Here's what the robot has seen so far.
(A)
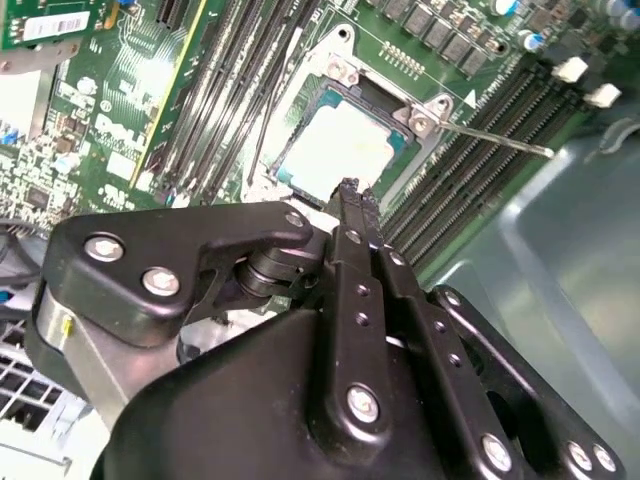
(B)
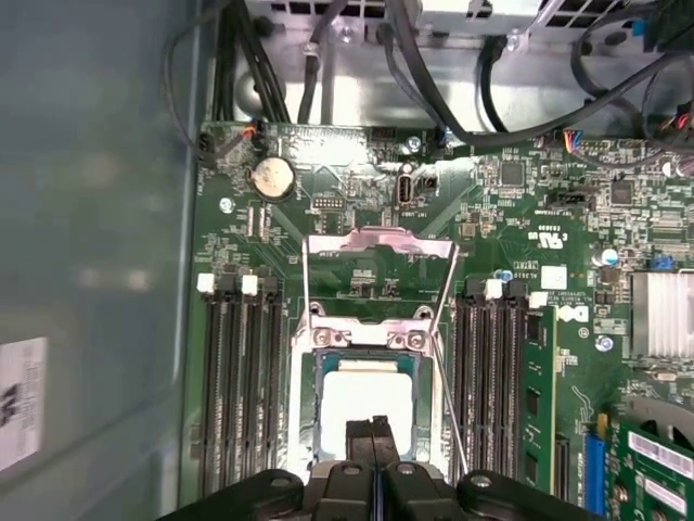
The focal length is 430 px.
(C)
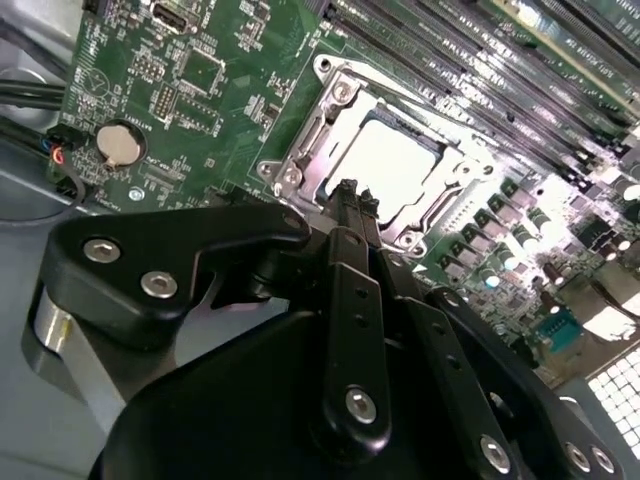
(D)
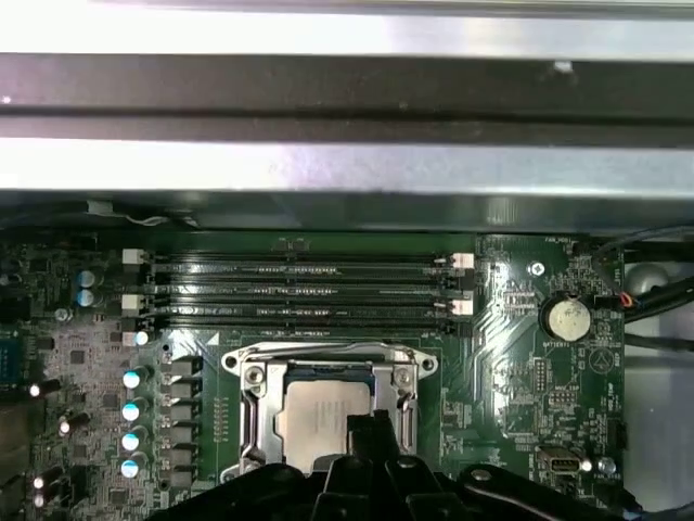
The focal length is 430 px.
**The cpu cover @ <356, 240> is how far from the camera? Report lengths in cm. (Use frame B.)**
About 16.5 centimeters

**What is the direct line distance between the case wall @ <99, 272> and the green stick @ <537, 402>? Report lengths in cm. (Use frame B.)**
About 18.7 centimeters

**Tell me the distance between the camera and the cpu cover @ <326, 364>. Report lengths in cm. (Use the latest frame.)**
About 20.1 centimeters

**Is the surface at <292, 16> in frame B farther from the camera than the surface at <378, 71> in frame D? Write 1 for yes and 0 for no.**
1

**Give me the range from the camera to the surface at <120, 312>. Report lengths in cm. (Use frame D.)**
About 20.6 centimeters

